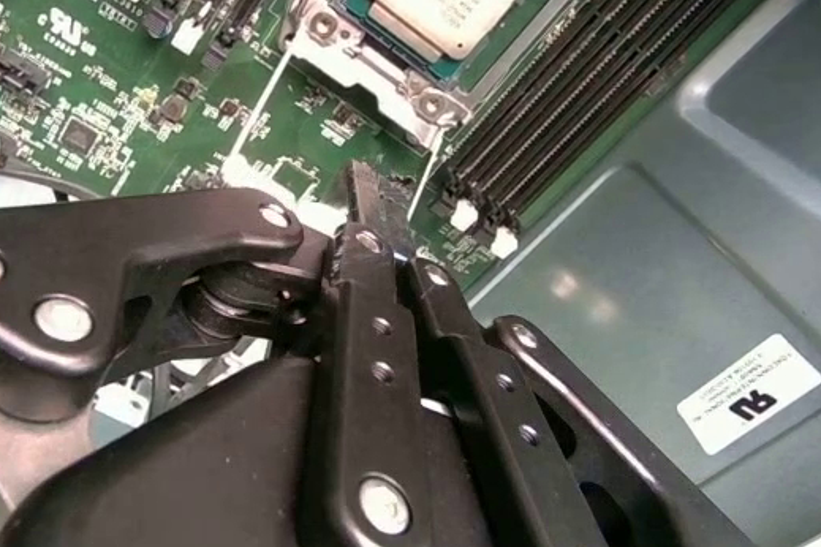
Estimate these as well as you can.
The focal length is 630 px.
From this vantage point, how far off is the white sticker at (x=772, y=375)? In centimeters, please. 14 cm
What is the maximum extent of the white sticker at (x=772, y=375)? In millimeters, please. 30 mm
